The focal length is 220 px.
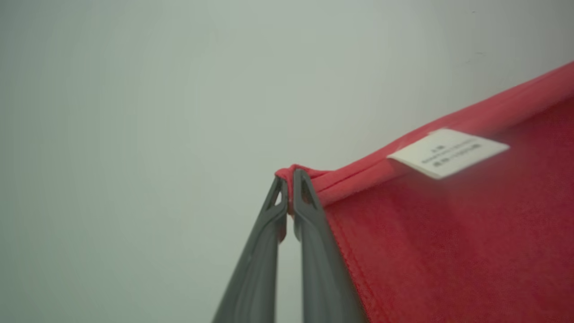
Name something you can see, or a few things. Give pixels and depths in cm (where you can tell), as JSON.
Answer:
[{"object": "label", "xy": [449, 151]}, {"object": "pale wall", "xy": [179, 89], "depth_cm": 44.8}]

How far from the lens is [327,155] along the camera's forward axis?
18.30 inches

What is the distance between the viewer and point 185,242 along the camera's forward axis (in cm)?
43.7

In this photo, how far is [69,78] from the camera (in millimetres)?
417

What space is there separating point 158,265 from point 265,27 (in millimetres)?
549

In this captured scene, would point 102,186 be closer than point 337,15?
Yes

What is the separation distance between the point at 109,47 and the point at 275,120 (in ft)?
1.233

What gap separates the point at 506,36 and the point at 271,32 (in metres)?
0.550

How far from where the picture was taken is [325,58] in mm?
477

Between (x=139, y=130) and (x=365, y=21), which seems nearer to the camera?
(x=139, y=130)

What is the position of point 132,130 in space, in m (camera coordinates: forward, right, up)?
(0.436, -0.316, 0.083)

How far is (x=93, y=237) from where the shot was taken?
41.7cm

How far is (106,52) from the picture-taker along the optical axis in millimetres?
430

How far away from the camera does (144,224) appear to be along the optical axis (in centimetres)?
43.2

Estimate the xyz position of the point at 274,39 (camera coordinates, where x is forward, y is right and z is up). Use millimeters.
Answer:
(470, -28, 289)

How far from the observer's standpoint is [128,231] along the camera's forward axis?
0.427m

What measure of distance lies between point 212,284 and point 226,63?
45.9cm
